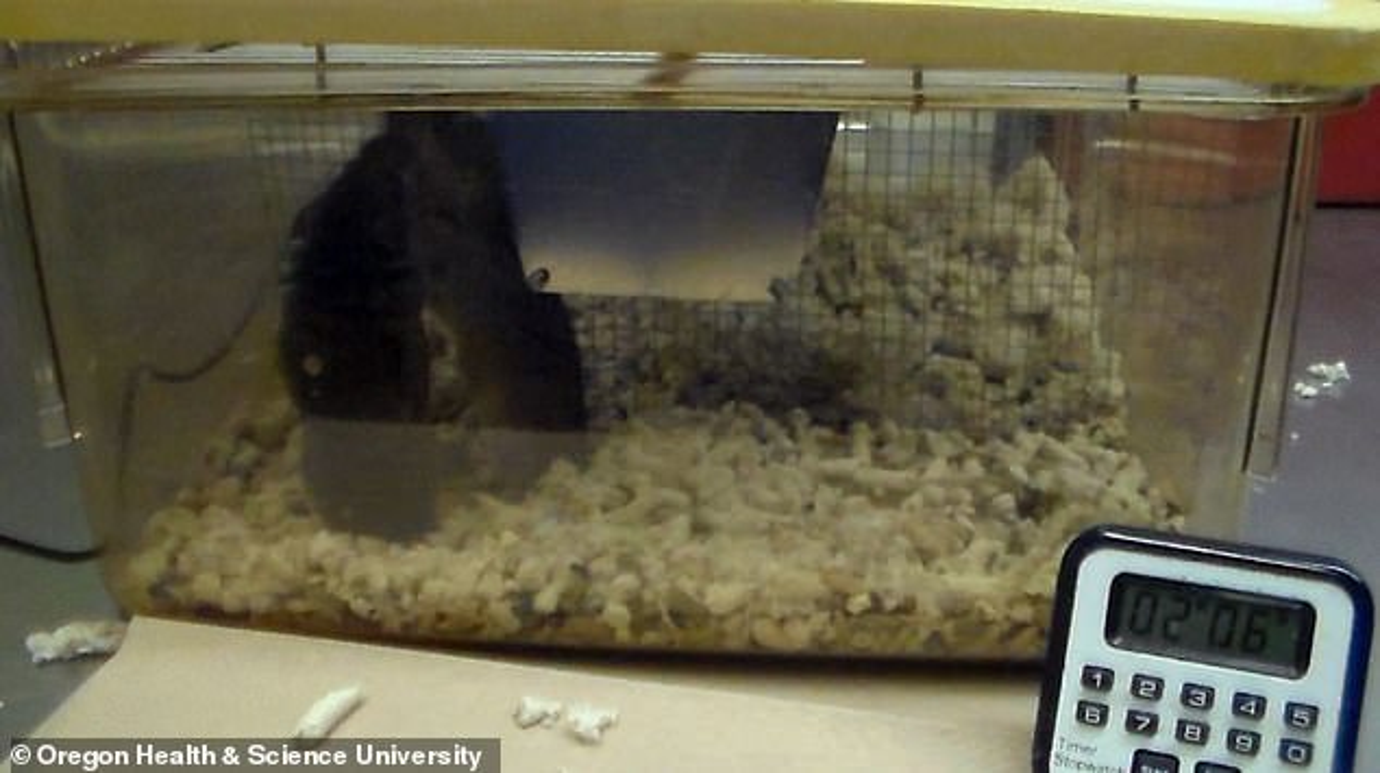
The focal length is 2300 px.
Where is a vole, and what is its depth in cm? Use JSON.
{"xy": [414, 308], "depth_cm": 54.1}
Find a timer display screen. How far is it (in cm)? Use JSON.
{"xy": [1211, 626], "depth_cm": 46.9}
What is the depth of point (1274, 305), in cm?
51.7
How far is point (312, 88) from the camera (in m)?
0.507
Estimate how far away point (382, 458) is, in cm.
55.1
